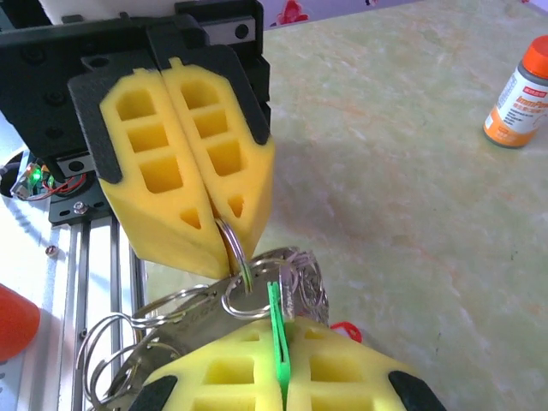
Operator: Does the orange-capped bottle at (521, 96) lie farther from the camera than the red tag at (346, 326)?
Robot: Yes.
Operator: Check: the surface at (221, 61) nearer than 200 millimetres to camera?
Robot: Yes.
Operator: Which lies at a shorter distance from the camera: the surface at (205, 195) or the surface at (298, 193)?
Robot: surface at (205, 195)
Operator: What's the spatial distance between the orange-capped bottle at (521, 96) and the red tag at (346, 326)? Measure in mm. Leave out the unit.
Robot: 297
